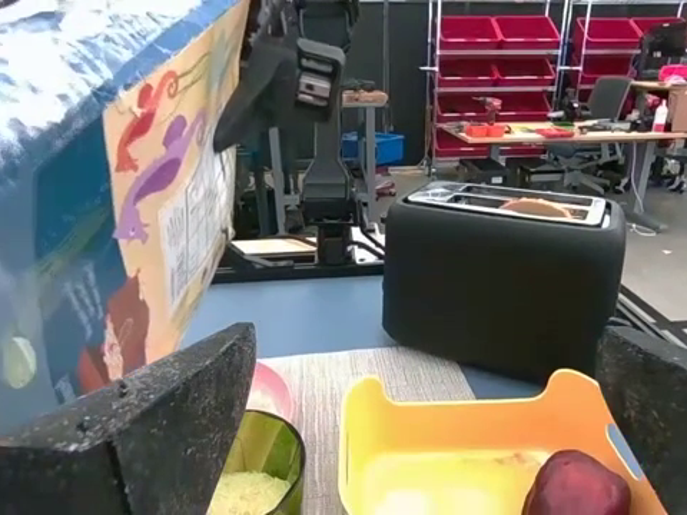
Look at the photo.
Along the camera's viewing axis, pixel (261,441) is 0.29 m out.
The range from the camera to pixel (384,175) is 3.87 m.
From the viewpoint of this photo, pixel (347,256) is 0.72 m away.
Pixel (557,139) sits 2.70 m from the camera.
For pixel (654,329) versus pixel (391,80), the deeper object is pixel (391,80).
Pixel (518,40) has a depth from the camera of 3.54 m.
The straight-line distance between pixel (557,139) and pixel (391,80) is 1.45 m.
